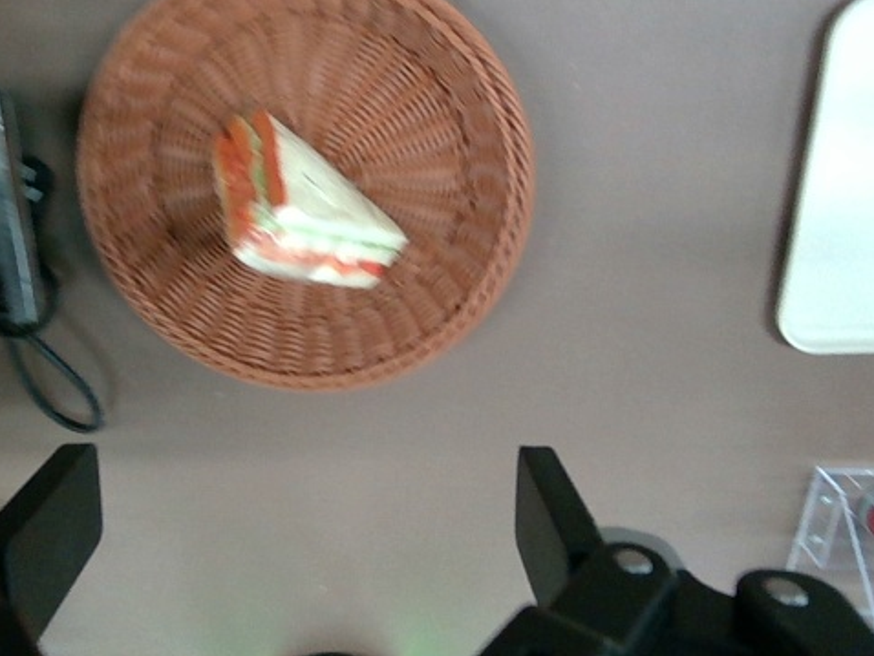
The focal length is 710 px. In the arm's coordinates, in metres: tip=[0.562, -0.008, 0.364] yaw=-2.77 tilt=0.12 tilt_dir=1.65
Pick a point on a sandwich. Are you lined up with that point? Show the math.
Sandwich: at (298, 205)
Where the gripper would land: (363, 164)
Gap right in the image ≈ -0.033 m
Gap up in the image ≈ -0.002 m
Image right, in the arm's axes = (cos(yaw), sin(yaw)) = (cos(-2.77), sin(-2.77)) = (-0.932, -0.363)
Image up, in the arm's axes = (-sin(yaw), cos(yaw)) = (0.363, -0.932)
Move = gap right · image right + gap up · image up = -0.033 · (-0.932, -0.363) + (-0.002) · (0.363, -0.932) = (0.030, 0.014) m
New position = tip + move = (0.562, -0.008) + (0.030, 0.014) = (0.592, 0.006) m
Distance to move = √(0.030² + 0.014²) = 0.033 m
Lined up (within 0.02 m)? 0.033 ≥ 0.02, so no
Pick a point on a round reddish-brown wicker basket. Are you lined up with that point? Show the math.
Round reddish-brown wicker basket: at (408, 55)
Where the gripper would land: (363, 164)
Gap right in the image ≈ 0.031 m
Gap up in the image ≈ 0.075 m
Image right, in the arm's axes = (cos(yaw), sin(yaw)) = (cos(-2.77), sin(-2.77)) = (-0.932, -0.363)
Image up, in the arm's axes = (-sin(yaw), cos(yaw)) = (0.363, -0.932)
Move = gap right · image right + gap up · image up = 0.031 · (-0.932, -0.363) + 0.075 · (0.363, -0.932) = (-0.002, -0.081) m
New position = tip + move = (0.562, -0.008) + (-0.002, -0.081) = (0.560, -0.089) m
Distance to move = √((-0.002)² + (-0.081)²) = 0.081 m
Lined up (within 0.02 m)? 0.081 ≥ 0.02, so no
